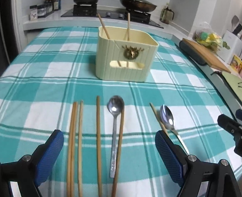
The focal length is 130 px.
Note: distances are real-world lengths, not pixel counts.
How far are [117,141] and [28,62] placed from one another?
0.401 m

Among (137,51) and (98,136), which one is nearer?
(98,136)

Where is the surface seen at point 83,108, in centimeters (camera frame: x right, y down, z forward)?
(-8.4, 2.3, 27.8)

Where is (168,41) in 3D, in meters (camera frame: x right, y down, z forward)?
(0.333, -0.385, 0.776)

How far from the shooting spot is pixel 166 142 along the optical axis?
9.5 centimetres

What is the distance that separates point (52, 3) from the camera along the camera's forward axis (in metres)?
0.773

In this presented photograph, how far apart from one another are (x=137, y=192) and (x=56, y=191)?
134 millimetres

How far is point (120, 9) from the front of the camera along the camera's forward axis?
3.518 ft

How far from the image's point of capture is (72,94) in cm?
29.9

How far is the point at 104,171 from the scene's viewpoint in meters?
0.193

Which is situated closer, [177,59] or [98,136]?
[98,136]

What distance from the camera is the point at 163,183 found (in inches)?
7.52

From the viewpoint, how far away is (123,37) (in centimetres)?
38.7

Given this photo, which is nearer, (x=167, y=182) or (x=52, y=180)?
(x=52, y=180)

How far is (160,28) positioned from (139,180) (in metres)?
0.958

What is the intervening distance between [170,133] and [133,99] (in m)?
0.127

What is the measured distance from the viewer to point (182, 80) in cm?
45.2
